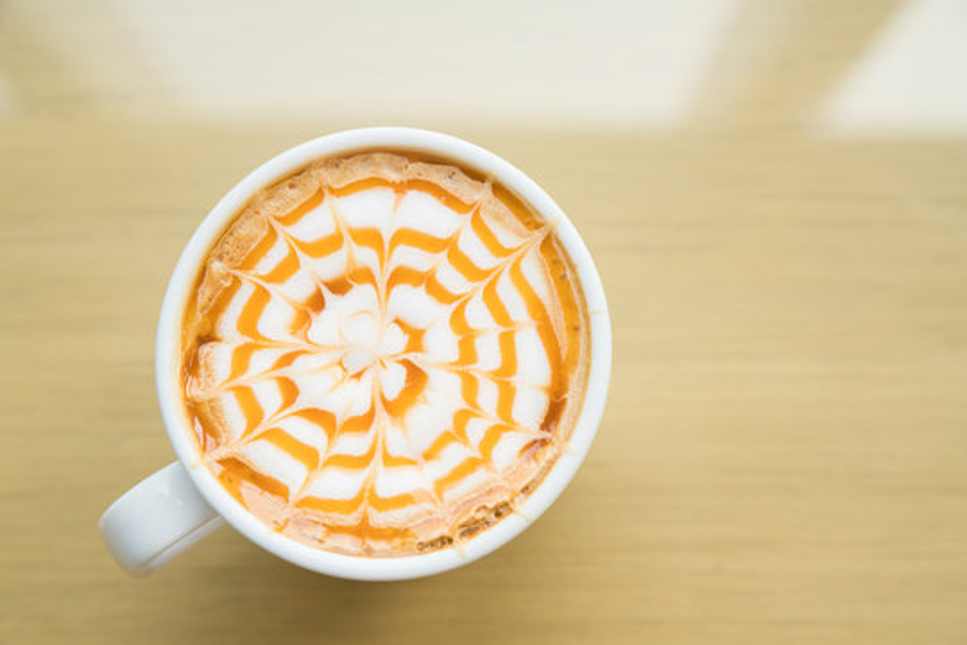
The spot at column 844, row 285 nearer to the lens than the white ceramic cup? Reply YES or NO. NO
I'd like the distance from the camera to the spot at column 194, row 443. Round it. 23 centimetres
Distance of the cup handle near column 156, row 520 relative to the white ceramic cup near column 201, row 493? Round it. 1 centimetre
